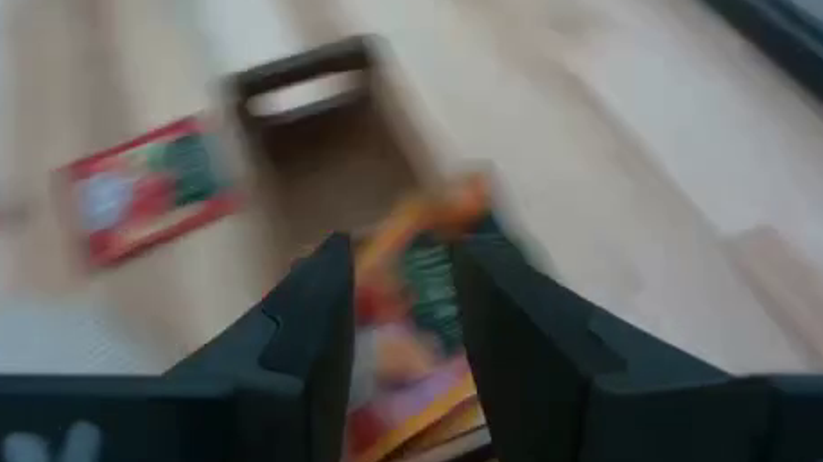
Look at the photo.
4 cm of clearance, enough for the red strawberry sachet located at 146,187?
No
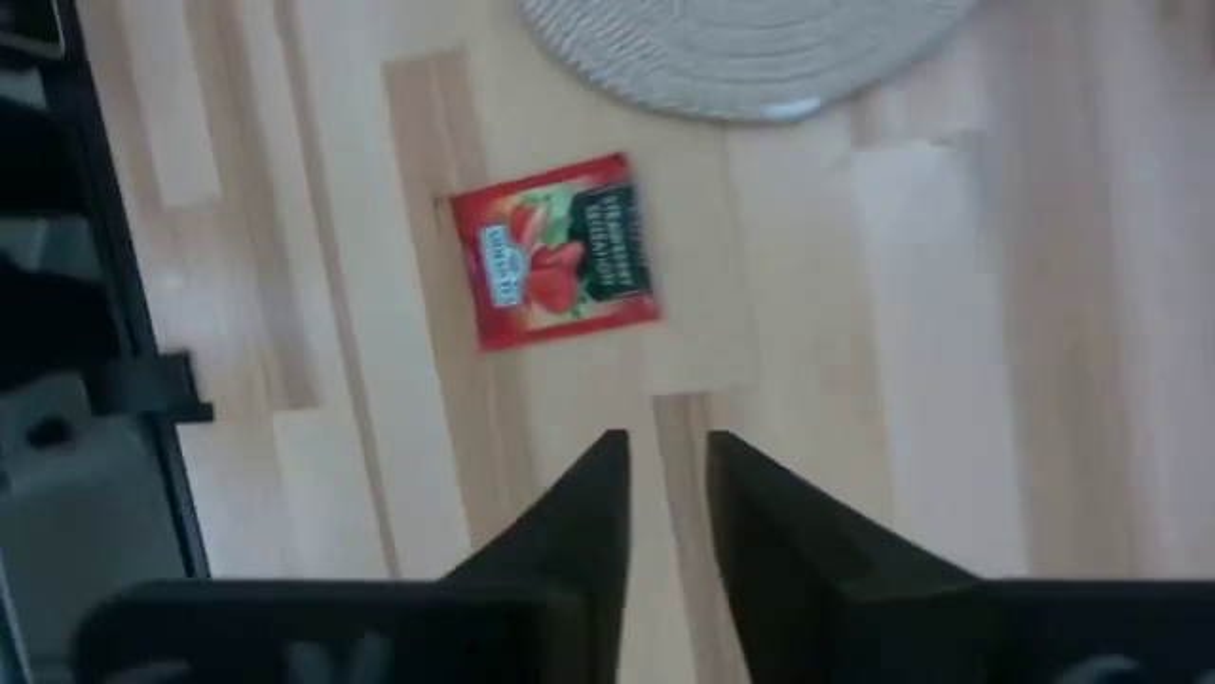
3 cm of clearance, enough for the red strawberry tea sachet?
No
